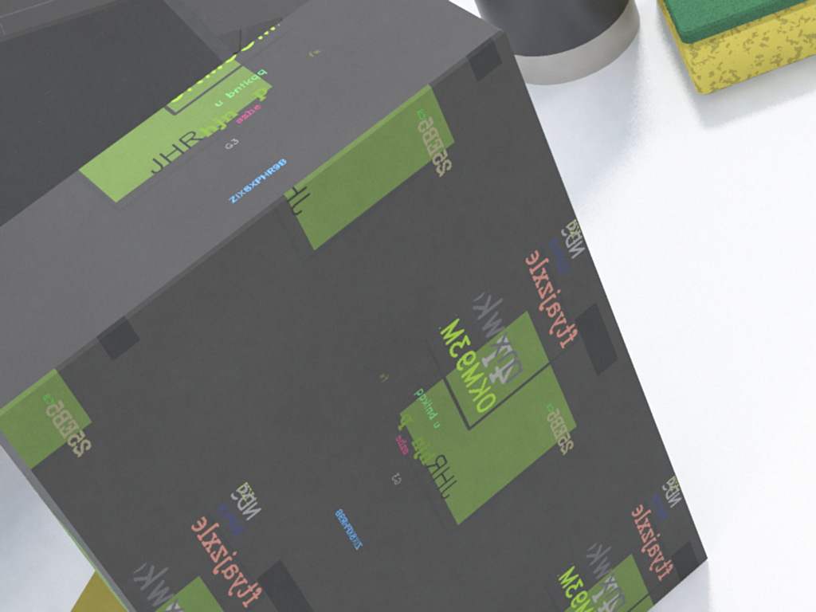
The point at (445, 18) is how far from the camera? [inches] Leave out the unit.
17.8
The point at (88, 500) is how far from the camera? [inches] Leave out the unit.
17.1
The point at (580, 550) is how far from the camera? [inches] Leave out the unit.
21.4
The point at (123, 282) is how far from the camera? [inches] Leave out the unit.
16.7
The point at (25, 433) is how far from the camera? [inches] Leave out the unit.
16.4
